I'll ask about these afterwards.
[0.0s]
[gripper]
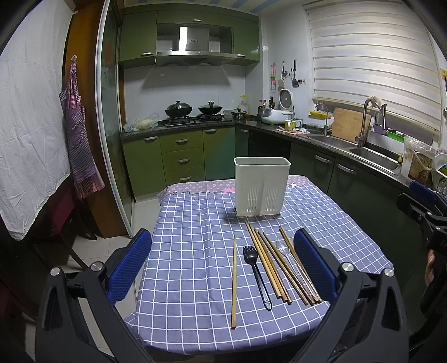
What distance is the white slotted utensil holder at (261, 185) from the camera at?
17.3 inches

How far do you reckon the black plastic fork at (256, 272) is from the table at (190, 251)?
6.1 inches

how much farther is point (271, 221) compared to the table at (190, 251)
3.6 inches

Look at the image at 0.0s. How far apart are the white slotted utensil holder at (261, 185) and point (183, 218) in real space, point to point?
9.5 inches

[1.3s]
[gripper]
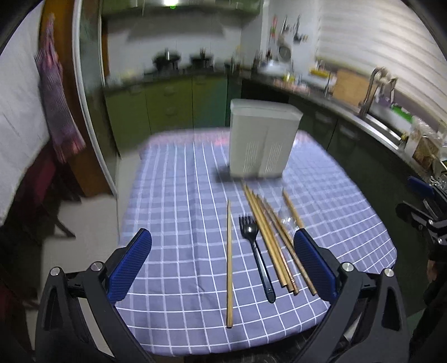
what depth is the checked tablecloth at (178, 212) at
12.6 inches

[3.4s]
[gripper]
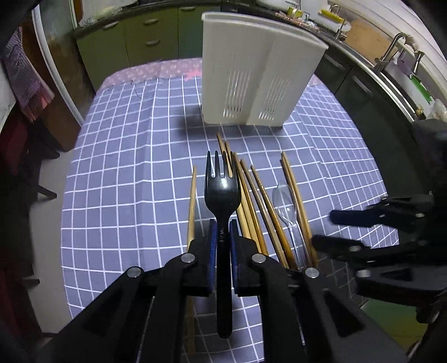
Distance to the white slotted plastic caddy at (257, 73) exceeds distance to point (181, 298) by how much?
4.6 inches

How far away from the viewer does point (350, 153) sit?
10.5 inches

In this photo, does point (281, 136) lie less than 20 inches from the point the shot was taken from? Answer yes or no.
Yes

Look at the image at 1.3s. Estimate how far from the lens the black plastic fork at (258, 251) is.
10.4 inches

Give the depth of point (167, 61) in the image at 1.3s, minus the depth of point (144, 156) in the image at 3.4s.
45.3 inches

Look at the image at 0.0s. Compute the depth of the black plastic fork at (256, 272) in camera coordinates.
12.3 inches

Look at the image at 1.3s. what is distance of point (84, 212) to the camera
43.1 inches

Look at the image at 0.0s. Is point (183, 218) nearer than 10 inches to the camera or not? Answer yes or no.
No

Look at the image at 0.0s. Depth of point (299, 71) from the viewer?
57.1 inches

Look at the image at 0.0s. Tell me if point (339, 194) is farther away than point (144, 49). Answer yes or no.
No

